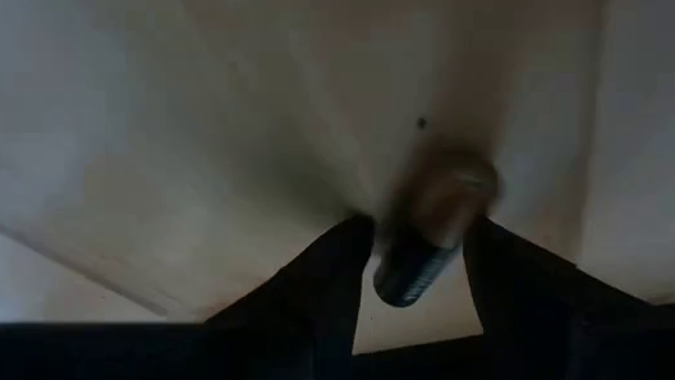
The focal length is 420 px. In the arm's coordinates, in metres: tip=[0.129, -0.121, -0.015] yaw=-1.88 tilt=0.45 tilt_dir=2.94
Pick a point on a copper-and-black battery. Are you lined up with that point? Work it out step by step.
Copper-and-black battery: at (451, 191)
Spot straight below the gripper: (411, 234)
Offset right in the picture ≈ 0.006 m
Offset up in the picture ≈ 0.023 m
Picture right, in the arm's axes = (cos(yaw), sin(yaw)) = (cos(-1.88), sin(-1.88)) = (-0.304, -0.953)
Picture up, in the arm's axes = (-sin(yaw), cos(yaw)) = (0.953, -0.304)
Move = offset right × picture right + offset up × picture up = 0.006 × (-0.304, -0.953) + 0.023 × (0.953, -0.304) = (0.020, -0.013) m
Goal = tip + move = (0.129, -0.121) + (0.020, -0.013) = (0.149, -0.134) m
Distance to move = √(0.020² + (-0.013)²) = 0.024 m
Lined up (within 0.02 m)? 0.024 ≥ 0.02, so no
